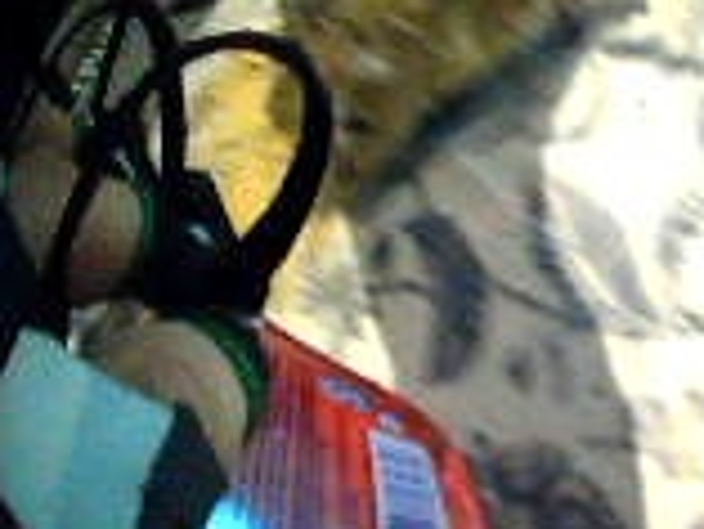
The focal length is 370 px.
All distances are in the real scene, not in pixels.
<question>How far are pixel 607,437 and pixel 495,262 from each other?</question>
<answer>It comes to 9 centimetres.</answer>
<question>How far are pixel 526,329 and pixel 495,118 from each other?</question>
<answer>It comes to 9 centimetres.</answer>
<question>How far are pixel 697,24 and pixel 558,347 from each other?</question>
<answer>It comes to 16 centimetres.</answer>
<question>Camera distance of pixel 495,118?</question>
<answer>Estimated at 15 centimetres.</answer>
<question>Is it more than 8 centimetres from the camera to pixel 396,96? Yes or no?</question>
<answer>Yes.</answer>
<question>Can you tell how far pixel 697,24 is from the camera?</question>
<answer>It's about 9 centimetres away.</answer>
